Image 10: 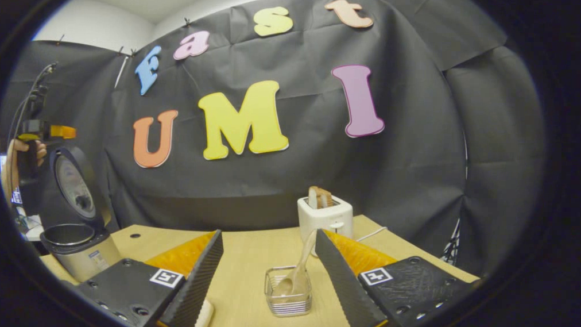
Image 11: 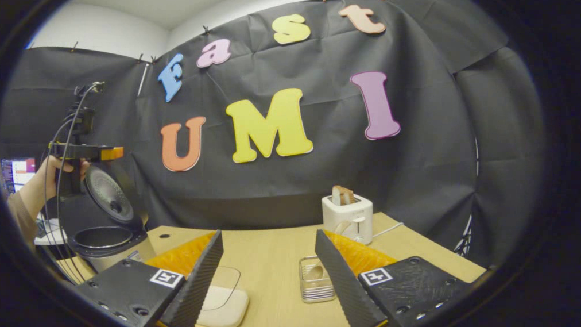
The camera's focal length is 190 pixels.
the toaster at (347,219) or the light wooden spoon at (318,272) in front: The light wooden spoon
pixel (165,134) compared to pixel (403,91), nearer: Pixel (403,91)
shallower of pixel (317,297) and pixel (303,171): Pixel (317,297)
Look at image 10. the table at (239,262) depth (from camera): 18.1 in
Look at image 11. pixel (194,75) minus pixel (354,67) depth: 7.3 in
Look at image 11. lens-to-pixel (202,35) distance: 34.8 in
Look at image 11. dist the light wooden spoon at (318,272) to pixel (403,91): 30.9 in
